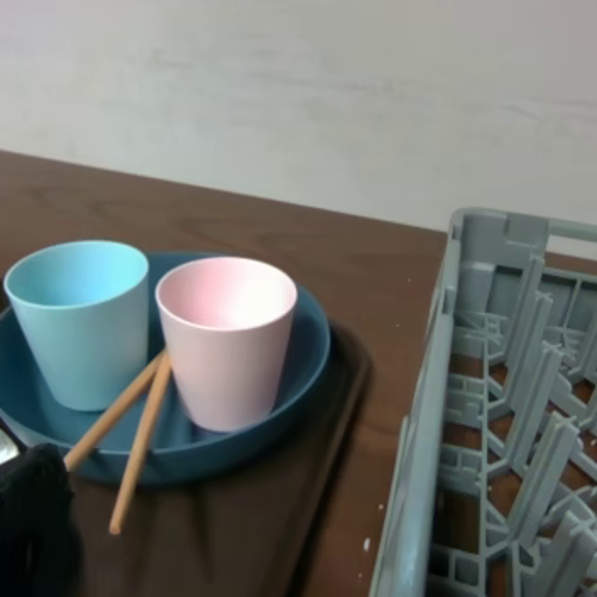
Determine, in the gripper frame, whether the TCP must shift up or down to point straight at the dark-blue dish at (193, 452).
Down

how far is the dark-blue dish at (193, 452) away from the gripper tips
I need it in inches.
7.4 inches

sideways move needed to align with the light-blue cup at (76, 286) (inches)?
Left: 5.9 inches

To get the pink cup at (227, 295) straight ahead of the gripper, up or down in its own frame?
Down

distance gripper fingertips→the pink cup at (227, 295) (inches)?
9.5 inches

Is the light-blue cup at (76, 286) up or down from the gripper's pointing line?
Down

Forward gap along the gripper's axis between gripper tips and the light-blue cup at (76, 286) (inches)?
9.1 inches

